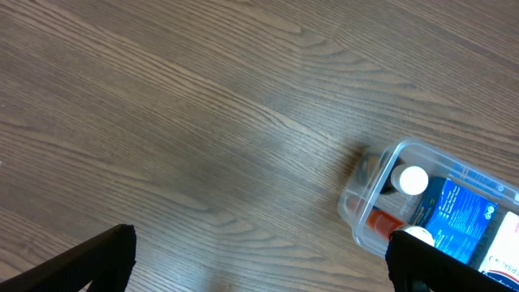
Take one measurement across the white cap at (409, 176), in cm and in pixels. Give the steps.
True size ~ 2.8 cm
Edge pixels: (406, 193), (412, 166)
Size in pixels = sqrt((412 - 406)**2 + (193 - 166)**2) = 28 px
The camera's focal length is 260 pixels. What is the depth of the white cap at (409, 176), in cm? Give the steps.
Distance from the camera = focal length * true size / size in pixels = 260 * 2.8 / 28 = 26.0 cm
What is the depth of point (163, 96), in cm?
36.1
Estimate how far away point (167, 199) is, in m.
0.366
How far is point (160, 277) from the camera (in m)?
0.369
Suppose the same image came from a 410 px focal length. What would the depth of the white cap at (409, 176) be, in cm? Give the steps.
Distance from the camera = focal length * true size / size in pixels = 410 * 2.8 / 28 = 41.0 cm
